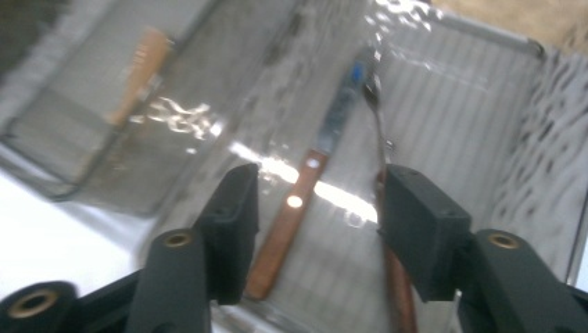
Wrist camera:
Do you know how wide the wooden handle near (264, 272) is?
1.5 cm
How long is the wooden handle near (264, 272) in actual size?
10.0 cm
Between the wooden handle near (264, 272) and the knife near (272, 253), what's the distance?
1.2 cm
